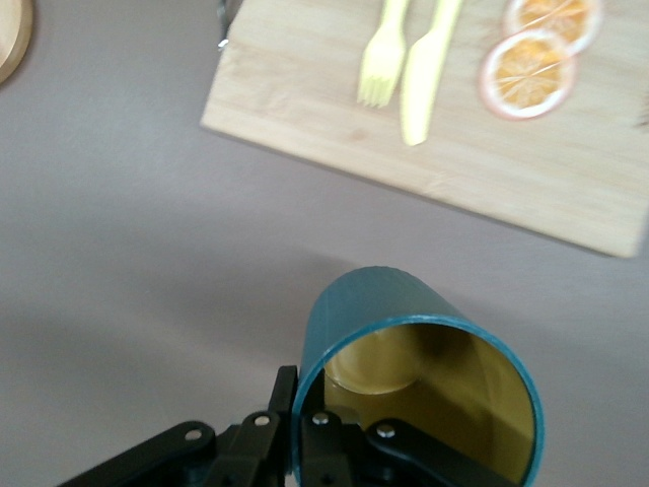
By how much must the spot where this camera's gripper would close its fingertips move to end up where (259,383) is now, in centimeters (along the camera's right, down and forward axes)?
(-4.4, 5.2, 15.3)

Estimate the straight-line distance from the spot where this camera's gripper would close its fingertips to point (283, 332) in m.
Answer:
0.151

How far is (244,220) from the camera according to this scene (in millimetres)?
316

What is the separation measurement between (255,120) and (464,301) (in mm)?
211

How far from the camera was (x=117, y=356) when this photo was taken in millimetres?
331

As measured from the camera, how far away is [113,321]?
1.083 feet

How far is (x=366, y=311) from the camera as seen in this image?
13.7 cm

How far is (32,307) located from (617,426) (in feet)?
1.573

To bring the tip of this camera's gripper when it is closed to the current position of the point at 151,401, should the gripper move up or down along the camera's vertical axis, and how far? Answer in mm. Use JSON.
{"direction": "down", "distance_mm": 72}

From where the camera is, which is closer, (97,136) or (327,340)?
(327,340)

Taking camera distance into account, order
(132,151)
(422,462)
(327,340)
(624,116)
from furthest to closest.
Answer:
(132,151), (624,116), (327,340), (422,462)

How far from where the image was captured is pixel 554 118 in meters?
0.275

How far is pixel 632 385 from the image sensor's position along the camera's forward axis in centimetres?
28.6

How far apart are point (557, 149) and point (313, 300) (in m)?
0.209

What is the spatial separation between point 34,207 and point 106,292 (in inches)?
3.80

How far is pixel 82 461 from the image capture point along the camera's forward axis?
0.340 meters

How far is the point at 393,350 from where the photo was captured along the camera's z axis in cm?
21.7

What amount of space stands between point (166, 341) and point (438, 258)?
231 millimetres

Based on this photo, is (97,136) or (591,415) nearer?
(591,415)

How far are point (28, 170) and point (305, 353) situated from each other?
1.066 feet

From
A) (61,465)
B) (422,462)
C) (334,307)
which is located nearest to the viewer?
(422,462)

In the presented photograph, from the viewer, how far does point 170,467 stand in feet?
0.322

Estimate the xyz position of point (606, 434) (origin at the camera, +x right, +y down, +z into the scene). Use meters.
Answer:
(0.207, 0.140, 0.288)

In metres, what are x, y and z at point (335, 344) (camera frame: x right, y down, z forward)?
(0.003, 0.031, 0.124)

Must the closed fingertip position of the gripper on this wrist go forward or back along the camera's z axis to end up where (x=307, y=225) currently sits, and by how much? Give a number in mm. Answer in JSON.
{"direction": "forward", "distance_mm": 146}

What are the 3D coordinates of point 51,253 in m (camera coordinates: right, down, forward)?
(-0.236, 0.007, 0.333)

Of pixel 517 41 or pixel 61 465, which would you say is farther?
pixel 61 465
